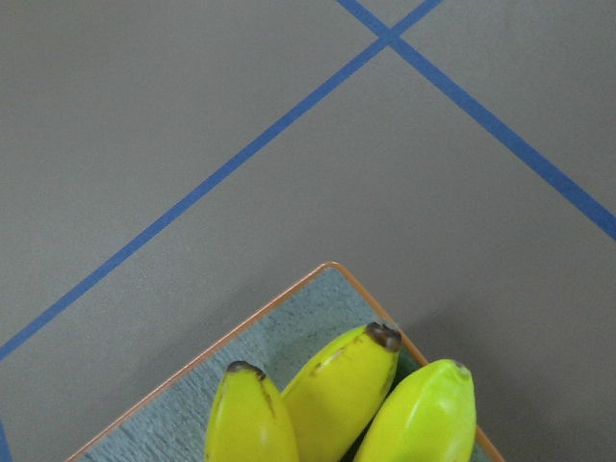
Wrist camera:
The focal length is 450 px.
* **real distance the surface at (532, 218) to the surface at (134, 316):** 0.271 metres.
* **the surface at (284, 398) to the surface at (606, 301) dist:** 0.179 metres.
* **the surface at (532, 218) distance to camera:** 0.260 metres.
